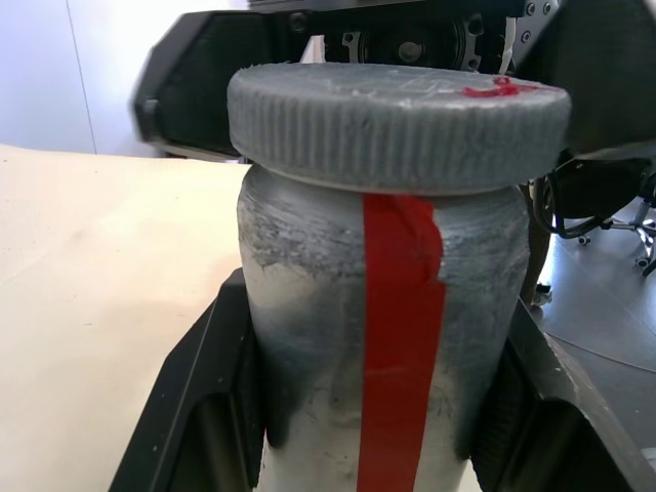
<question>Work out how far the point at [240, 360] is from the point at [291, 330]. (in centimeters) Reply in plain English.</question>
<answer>The actual distance between the point at [240, 360] and the point at [291, 330] is close to 0.9 cm.</answer>
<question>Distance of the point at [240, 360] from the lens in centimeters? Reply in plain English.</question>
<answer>The point at [240, 360] lies at roughly 6.1 cm from the camera.</answer>
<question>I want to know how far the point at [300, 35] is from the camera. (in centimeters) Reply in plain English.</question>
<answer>The point at [300, 35] has a depth from the camera of 8.6 cm.</answer>
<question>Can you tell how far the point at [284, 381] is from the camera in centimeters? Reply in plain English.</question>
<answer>Measured from the camera, the point at [284, 381] is 6.4 cm away.</answer>
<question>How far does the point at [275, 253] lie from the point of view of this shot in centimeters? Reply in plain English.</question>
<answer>The distance from the camera to the point at [275, 253] is 5.7 cm.</answer>
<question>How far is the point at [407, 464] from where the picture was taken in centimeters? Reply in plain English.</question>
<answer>The depth of the point at [407, 464] is 6.6 cm.</answer>
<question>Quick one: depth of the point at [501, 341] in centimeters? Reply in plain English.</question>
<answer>From where the picture was taken, the point at [501, 341] is about 6.2 cm away.</answer>
